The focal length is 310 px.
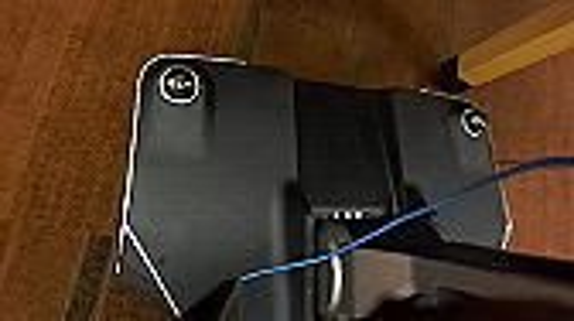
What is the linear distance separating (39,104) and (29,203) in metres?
0.20

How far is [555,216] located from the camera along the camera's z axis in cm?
109.5

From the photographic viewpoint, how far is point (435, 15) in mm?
1006

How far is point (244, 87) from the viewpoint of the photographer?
0.46 m

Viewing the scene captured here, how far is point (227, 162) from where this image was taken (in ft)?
1.40

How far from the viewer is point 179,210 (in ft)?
1.29

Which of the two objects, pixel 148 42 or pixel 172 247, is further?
pixel 148 42

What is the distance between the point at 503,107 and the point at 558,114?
0.28 m

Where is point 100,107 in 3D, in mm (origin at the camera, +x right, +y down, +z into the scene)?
(-392, -112, 654)

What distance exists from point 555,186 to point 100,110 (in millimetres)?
1447

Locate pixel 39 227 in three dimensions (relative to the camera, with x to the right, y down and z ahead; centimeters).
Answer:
(-47.6, 12.8, 59.6)

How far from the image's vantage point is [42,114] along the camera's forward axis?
2.046 ft

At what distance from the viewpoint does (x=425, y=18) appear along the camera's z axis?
39.01 inches

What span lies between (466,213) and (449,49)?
2.211ft

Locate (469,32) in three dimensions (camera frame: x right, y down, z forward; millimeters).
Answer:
(617, -433, 1045)

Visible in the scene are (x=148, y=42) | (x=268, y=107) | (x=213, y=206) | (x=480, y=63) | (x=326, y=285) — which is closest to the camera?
(x=326, y=285)

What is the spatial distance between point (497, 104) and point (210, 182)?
107.7 cm

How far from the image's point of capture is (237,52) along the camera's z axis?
2.508 ft

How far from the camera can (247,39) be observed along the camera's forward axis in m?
0.78

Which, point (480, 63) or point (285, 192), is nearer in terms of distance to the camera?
point (285, 192)

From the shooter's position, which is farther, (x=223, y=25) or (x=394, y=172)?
(x=223, y=25)

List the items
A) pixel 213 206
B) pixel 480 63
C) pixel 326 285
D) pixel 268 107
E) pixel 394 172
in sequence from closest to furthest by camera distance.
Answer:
1. pixel 326 285
2. pixel 213 206
3. pixel 268 107
4. pixel 394 172
5. pixel 480 63

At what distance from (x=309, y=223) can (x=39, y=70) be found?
2.103 ft
